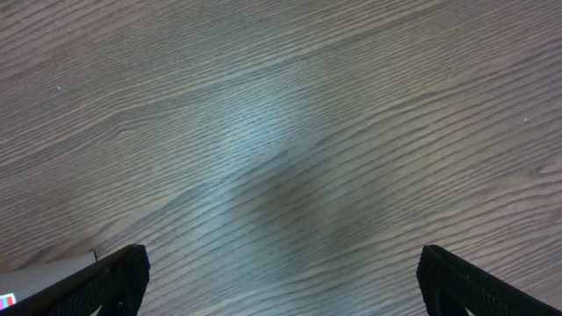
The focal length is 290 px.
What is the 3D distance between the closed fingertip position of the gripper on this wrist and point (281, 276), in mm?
217

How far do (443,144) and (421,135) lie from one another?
0.080 feet

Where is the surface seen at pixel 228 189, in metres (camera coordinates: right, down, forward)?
(-0.051, 0.033, 0.294)

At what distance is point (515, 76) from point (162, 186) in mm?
390

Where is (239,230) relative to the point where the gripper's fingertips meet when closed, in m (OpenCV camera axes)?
(-0.040, 0.041, 0.198)

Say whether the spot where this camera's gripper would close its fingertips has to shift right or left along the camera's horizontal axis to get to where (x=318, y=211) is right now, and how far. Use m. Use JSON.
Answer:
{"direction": "right", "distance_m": 0.041}

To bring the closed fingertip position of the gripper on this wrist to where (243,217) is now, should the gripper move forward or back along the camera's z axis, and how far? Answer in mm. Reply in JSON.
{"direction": "forward", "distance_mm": 199}

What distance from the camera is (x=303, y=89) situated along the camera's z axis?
0.972 ft

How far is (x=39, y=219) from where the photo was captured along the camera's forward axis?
0.290 metres

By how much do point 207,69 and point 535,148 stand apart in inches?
13.97

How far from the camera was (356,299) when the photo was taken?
0.294 m

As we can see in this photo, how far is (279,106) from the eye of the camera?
0.970ft

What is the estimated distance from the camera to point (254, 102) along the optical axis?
0.295 meters

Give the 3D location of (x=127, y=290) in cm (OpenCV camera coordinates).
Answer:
(-4.5, 4.0, 8.4)

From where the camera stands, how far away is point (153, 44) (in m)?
0.295

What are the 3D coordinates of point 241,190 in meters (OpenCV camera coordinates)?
(-0.037, 0.035, 0.294)

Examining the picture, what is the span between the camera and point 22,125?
29.1 cm

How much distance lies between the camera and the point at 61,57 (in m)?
0.293

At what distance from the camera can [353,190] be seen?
29.5 centimetres

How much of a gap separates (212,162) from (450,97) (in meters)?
0.258

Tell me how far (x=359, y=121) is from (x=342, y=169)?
0.054 m

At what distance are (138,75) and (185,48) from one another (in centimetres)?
5.7
